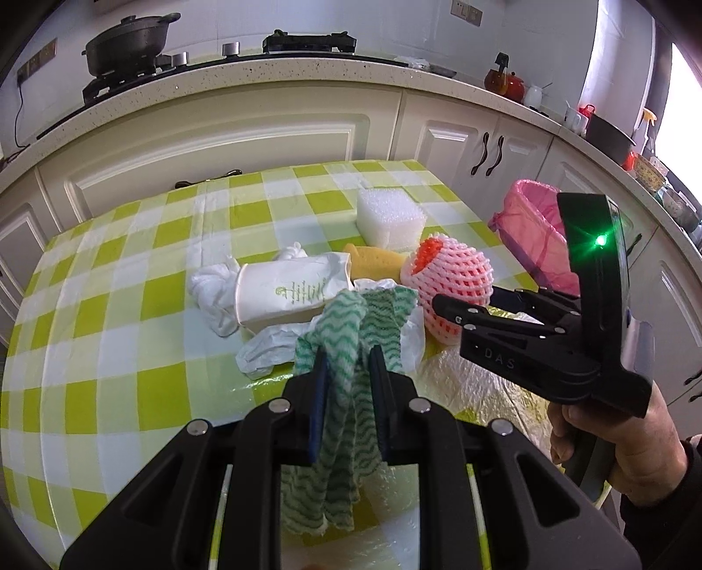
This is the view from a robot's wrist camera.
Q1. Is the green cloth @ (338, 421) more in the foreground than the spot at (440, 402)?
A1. yep

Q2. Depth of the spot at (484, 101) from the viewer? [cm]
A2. 42.9

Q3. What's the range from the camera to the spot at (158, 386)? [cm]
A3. 18.0

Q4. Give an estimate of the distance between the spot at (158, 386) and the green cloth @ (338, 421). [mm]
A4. 181

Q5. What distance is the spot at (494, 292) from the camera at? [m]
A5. 0.214

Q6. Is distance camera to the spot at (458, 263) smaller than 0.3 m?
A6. yep

